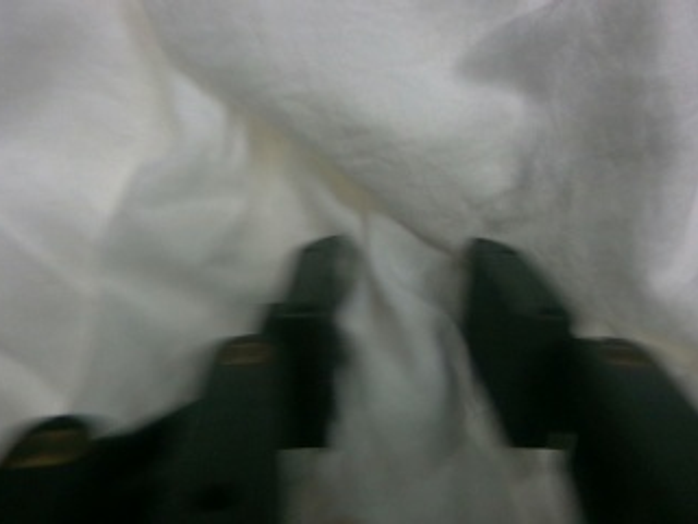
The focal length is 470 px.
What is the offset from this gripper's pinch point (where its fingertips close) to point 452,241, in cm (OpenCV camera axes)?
(1.2, -1.2, 0.2)

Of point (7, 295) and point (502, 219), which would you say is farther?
point (502, 219)

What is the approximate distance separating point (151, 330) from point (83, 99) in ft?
0.249

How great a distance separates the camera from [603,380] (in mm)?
66

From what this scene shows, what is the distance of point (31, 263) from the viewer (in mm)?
104

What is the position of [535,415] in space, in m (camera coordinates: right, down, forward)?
(0.032, 0.026, 0.079)

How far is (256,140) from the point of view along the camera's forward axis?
12.8cm

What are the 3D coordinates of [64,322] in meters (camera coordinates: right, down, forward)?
(-0.059, 0.012, 0.099)

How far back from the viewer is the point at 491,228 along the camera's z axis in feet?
0.390

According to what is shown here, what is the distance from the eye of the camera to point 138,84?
13.6cm

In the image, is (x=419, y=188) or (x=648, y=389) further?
(x=419, y=188)

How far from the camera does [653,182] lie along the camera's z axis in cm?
11.6

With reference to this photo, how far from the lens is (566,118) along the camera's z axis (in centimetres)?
12.8

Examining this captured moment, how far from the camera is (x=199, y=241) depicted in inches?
4.32

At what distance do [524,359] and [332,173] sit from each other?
0.070 metres

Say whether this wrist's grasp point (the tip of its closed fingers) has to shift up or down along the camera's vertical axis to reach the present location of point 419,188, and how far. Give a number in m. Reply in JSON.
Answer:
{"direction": "up", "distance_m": 0.025}

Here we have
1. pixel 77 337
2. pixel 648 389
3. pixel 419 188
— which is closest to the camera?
pixel 648 389

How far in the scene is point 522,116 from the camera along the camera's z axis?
131 millimetres

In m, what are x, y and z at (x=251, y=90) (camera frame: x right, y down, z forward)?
(-0.027, -0.047, 0.130)

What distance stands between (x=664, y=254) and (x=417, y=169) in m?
0.061

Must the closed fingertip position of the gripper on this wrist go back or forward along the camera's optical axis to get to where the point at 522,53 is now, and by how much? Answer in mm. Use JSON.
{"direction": "forward", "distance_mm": 24}

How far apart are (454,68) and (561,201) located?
0.051 meters

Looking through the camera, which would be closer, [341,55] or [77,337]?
[77,337]

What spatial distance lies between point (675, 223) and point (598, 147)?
0.027 metres

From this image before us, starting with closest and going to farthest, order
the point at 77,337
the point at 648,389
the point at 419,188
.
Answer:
the point at 648,389
the point at 77,337
the point at 419,188

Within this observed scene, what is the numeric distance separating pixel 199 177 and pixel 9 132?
5.3 cm

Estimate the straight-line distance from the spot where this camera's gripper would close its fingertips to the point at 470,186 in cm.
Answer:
3.2
